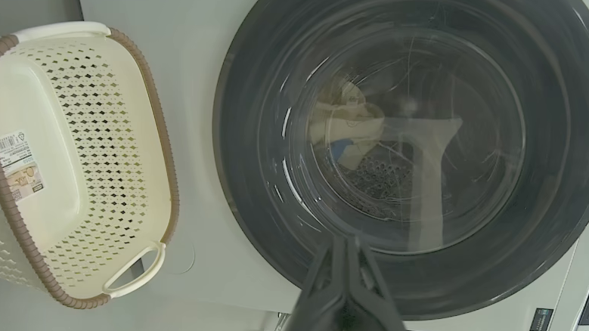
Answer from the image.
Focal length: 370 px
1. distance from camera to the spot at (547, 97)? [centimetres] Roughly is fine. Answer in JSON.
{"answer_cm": 37}
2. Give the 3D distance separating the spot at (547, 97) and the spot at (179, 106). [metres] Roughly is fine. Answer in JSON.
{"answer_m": 0.46}
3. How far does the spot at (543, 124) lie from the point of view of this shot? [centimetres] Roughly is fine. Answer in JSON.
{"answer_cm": 38}
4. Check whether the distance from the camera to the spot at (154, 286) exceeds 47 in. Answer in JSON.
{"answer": false}
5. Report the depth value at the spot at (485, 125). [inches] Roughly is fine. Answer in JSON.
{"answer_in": 17}
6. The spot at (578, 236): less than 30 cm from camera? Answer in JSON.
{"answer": false}
